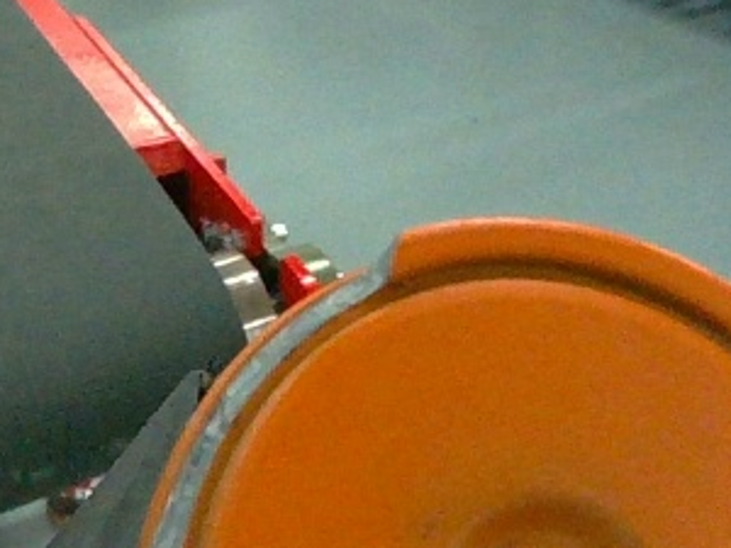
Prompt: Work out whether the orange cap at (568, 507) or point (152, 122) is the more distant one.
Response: Point (152, 122).

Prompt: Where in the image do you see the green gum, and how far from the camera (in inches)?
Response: Can't see any green gum.

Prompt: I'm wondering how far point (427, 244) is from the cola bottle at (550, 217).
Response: No cola bottle visible.

